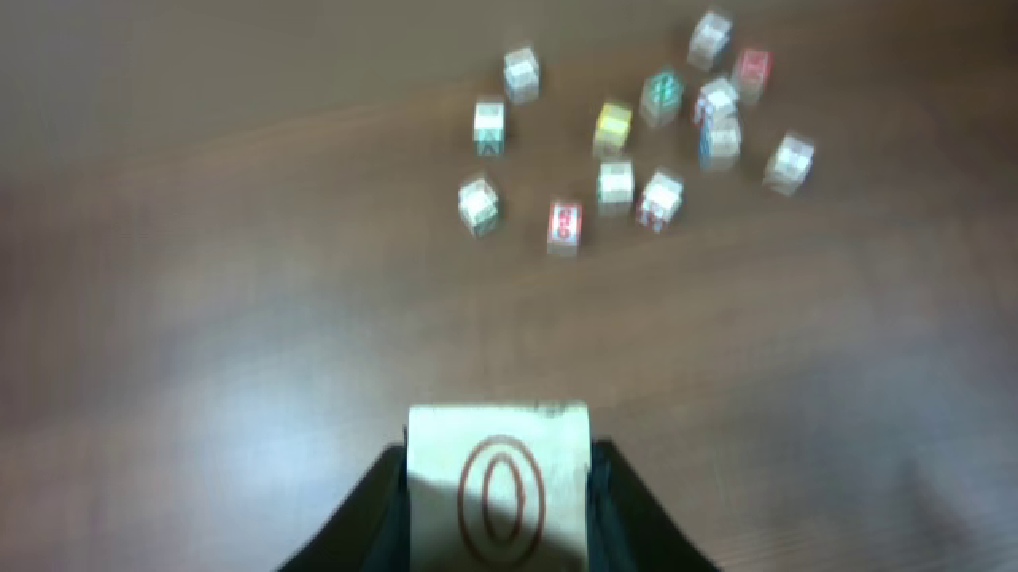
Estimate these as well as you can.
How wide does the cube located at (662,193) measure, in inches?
About 1.4 inches across.
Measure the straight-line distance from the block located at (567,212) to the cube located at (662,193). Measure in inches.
About 3.8 inches apart.
